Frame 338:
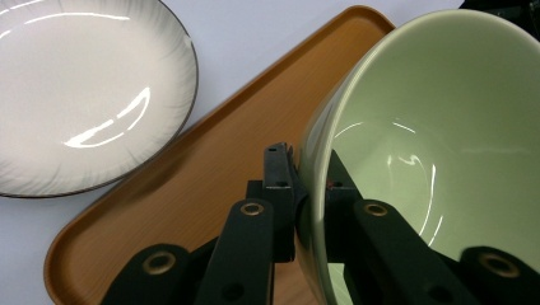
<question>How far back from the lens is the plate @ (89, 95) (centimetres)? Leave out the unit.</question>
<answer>21.1</answer>
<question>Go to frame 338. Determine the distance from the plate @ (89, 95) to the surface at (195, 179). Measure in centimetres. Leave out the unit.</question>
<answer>10.4</answer>
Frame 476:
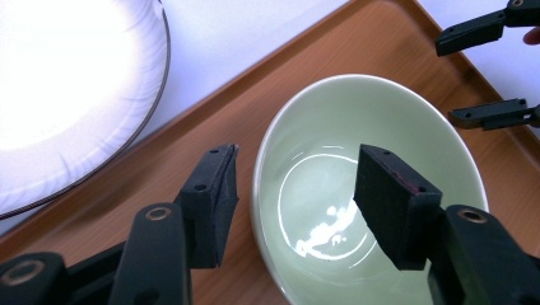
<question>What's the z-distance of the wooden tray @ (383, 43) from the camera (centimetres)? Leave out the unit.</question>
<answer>23.4</answer>
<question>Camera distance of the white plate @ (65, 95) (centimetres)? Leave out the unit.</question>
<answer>15.3</answer>
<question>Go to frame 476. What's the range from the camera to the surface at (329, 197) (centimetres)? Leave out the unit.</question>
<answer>18.4</answer>
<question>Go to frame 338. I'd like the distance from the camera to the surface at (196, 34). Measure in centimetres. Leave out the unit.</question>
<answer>25.6</answer>
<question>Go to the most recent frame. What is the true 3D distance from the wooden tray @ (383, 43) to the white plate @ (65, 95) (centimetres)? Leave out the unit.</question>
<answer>23.5</answer>
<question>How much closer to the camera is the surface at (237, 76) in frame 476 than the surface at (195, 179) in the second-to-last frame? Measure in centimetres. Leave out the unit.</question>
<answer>3.7</answer>
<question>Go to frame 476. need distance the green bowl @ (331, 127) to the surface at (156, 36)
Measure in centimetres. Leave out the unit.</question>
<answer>11.6</answer>
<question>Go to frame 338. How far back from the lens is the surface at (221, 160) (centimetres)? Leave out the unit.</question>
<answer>22.7</answer>
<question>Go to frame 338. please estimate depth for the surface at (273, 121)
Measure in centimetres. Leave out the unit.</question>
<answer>24.8</answer>
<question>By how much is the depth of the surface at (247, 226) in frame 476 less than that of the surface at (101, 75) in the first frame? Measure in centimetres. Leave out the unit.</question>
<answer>5.1</answer>
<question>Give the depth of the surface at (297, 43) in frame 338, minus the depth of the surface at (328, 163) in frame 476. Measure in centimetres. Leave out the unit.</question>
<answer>9.4</answer>
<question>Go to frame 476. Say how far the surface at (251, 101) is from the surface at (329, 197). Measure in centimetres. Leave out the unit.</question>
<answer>8.4</answer>
